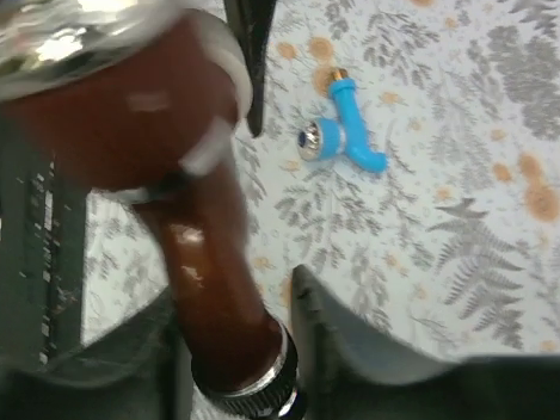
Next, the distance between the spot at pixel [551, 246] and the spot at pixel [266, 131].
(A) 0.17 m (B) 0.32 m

(B)

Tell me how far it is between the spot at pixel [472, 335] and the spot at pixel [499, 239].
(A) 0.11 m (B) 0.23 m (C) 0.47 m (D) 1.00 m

(A)

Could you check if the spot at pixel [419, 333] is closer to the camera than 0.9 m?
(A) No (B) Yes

(B)

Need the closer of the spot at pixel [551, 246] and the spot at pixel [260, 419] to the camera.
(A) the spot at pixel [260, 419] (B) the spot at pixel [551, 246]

(A)

